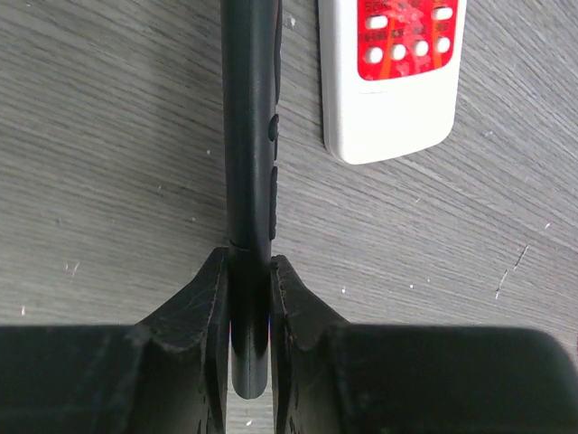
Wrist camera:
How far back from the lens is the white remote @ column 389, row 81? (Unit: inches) 5.5 in
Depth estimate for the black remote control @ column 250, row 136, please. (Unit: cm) 9.8 cm
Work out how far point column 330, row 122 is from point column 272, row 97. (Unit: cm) 5.2 cm
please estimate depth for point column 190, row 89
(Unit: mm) 127 mm
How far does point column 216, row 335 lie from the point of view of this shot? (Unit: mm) 89 mm
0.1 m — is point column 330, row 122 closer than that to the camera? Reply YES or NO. NO
